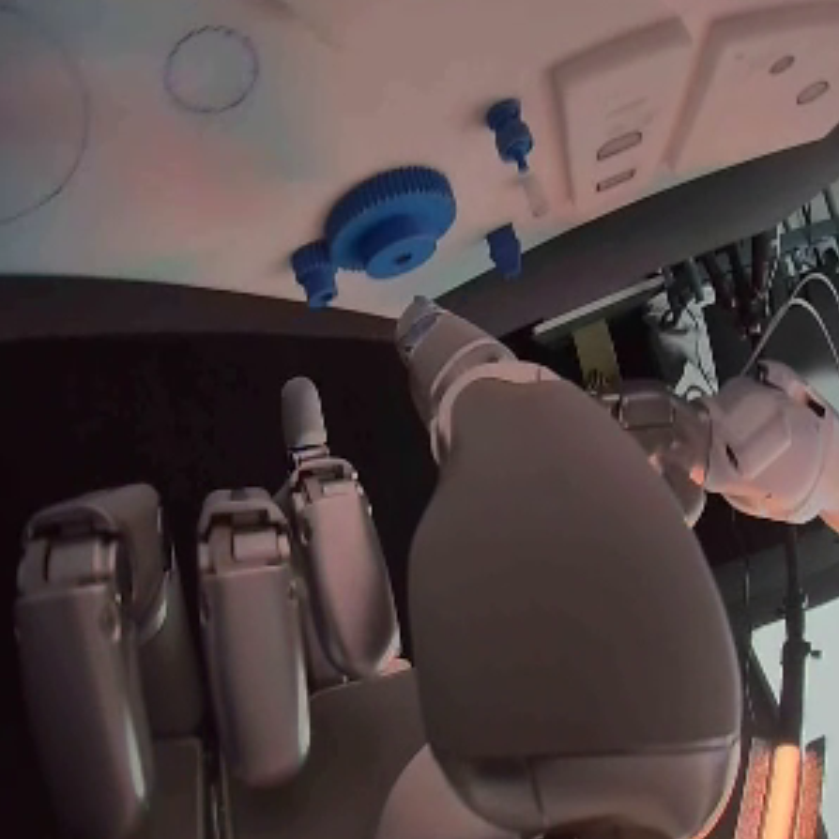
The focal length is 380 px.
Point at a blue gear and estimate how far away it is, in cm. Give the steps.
Pixel: (387, 226)
Opposite edges: (330, 254), (451, 193)
Size in the image = sqrt((451 - 330)^2 + (254 - 193)^2) = 136 px
Real size: about 5.6 cm
Depth = focal length * real size / size in the image = 380 * 5.6 / 136 = 15.6 cm
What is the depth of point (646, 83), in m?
0.099
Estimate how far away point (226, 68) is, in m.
0.068
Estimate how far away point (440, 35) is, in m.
0.080
